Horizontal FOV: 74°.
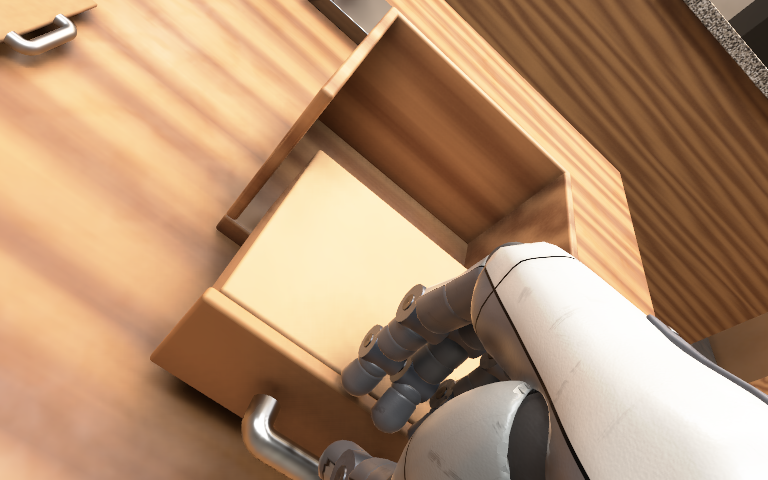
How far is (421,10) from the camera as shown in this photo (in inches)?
29.84

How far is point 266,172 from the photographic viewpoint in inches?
10.57

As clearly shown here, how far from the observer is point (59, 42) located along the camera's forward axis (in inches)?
11.52

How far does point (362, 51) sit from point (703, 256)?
2362 mm

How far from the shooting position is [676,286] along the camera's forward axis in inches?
90.96

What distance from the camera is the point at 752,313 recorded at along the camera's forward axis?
230.3cm

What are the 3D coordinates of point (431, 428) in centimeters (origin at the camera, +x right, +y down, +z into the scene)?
(1.0, 3.9, 10.6)

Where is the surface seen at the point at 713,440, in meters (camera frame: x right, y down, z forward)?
(0.044, 0.027, 0.068)

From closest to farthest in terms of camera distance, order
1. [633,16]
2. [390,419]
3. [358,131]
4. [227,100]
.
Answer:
1. [390,419]
2. [227,100]
3. [358,131]
4. [633,16]

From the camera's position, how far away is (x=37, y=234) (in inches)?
9.37

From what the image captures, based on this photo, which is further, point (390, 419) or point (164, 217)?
point (164, 217)

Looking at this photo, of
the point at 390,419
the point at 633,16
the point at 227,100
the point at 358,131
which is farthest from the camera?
the point at 633,16

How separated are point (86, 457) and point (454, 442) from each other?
0.576 ft

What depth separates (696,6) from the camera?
5.215 feet

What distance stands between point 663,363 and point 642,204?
2.27 metres

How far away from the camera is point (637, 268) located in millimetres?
740

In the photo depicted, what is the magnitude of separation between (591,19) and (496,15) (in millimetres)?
319

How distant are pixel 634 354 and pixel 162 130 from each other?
0.31m

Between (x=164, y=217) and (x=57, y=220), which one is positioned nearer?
(x=57, y=220)

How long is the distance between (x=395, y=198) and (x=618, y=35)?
66.63 inches

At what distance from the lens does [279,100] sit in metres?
0.41

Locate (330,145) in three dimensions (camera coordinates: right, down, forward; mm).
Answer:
(-42, -74, 398)

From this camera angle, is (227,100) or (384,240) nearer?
(384,240)
